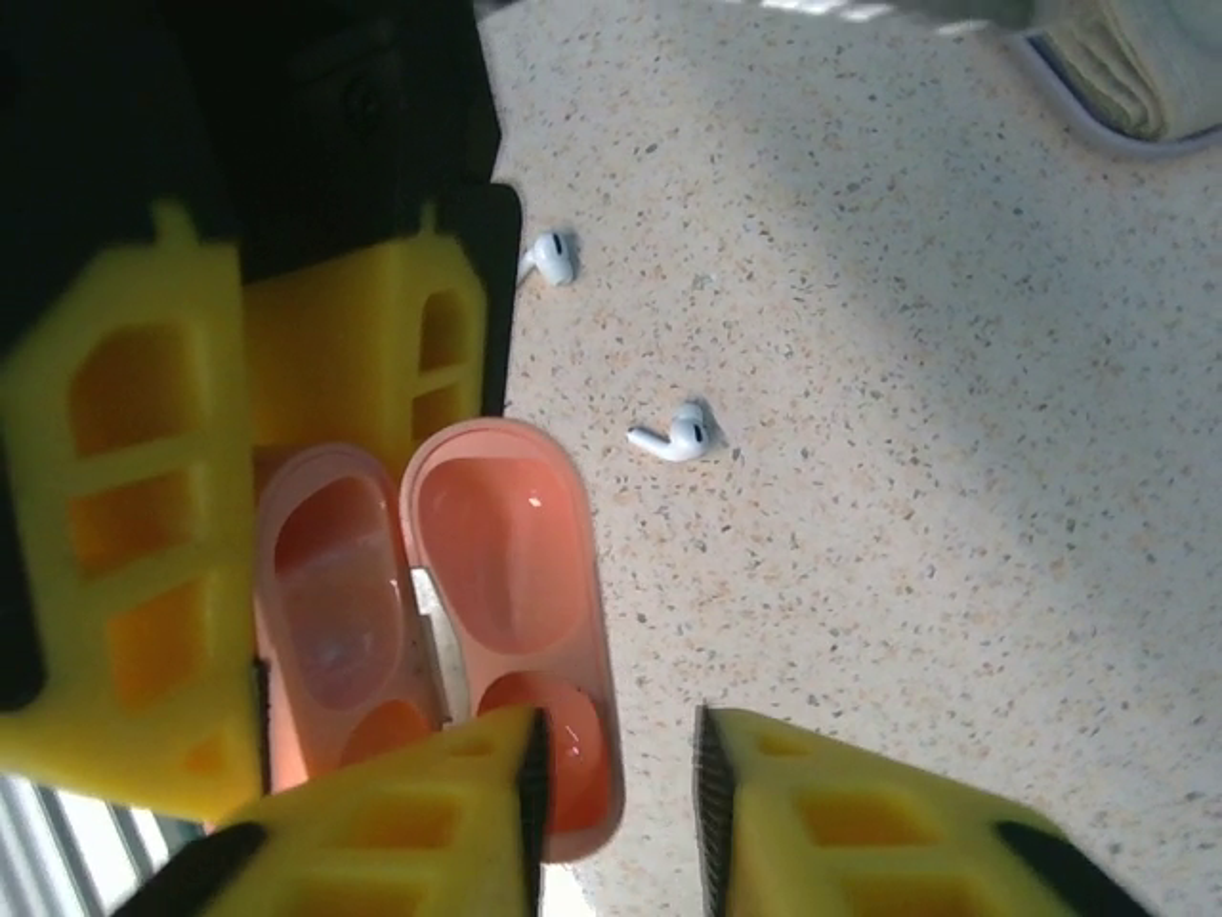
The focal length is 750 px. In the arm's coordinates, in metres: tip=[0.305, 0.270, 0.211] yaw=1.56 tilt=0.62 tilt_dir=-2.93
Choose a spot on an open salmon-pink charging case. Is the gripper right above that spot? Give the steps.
Open salmon-pink charging case: pixel (501, 575)
Where the gripper would land: (624, 743)
Gap right in the image ≈ -0.011 m
Gap up in the image ≈ 0.021 m
Image right, in the arm's axes = (cos(yaw), sin(yaw)) = (cos(1.56), sin(1.56)) = (0.011, 1.000)
Image up, in the arm's axes = (-sin(yaw), cos(yaw)) = (-1.000, 0.011)
Move = gap right · image right + gap up · image up = -0.011 · (0.011, 1.000) + 0.021 · (-1.000, 0.011) = (-0.021, -0.011) m
Target = tip + move = (0.305, 0.270) + (-0.021, -0.011) = (0.284, 0.259) m
Distance to move = √((-0.021)² + (-0.011)²) = 0.024 m
Lined up (within 0.02 m)? 0.024 ≥ 0.02, so no
